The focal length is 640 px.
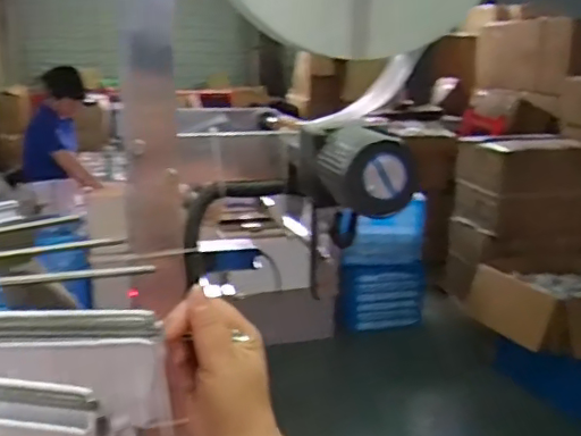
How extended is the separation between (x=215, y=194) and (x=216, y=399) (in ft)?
0.916

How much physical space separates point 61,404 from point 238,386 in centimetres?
11.4

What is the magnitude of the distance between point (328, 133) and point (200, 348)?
0.788ft

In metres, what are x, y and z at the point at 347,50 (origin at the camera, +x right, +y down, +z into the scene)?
(0.071, -0.207, 0.796)

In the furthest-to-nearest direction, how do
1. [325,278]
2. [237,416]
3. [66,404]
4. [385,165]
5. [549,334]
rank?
[549,334]
[325,278]
[385,165]
[237,416]
[66,404]

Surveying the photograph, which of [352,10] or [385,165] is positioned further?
[352,10]

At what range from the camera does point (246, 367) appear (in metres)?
0.412

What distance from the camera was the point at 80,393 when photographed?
32.8 cm

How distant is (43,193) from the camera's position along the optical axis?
109.24 inches

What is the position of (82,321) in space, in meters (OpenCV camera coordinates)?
(-0.140, 0.070, 0.436)

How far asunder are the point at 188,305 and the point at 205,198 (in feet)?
0.778

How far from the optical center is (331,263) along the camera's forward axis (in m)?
0.698

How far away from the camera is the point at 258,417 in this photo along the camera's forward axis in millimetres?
409

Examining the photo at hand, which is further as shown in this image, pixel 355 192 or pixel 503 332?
pixel 503 332

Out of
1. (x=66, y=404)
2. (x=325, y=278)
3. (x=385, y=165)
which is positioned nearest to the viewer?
(x=66, y=404)

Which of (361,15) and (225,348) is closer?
(225,348)

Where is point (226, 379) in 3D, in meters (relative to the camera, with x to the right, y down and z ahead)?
(-0.041, 0.102, 0.408)

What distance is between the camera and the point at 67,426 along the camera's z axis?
32.9 cm

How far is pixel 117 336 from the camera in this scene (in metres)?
0.435

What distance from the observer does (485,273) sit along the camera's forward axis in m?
2.679

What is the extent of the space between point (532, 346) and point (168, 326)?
8.522 ft

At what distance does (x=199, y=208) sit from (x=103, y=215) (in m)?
0.909

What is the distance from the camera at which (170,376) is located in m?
0.428
